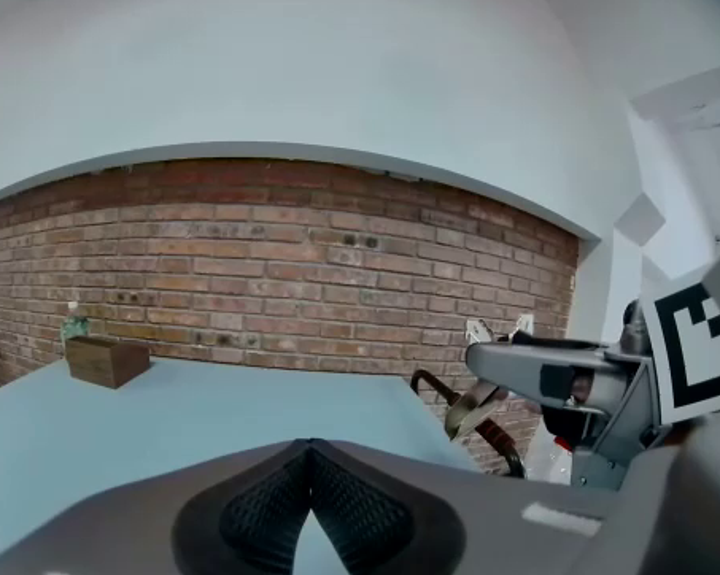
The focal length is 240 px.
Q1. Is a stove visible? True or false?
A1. False.

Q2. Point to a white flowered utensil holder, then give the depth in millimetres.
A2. There isn't a white flowered utensil holder in this view.

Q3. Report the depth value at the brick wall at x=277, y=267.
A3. I'd say 692 mm.

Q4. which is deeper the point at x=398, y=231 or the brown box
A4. Probably the point at x=398, y=231.

